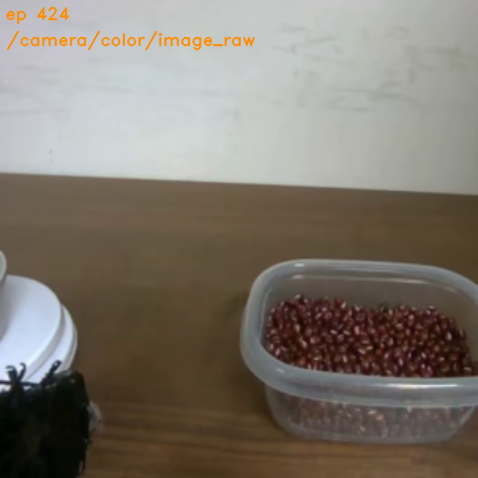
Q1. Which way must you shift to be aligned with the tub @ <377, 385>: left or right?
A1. right

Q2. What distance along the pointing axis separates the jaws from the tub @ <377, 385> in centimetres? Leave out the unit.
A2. 9.8

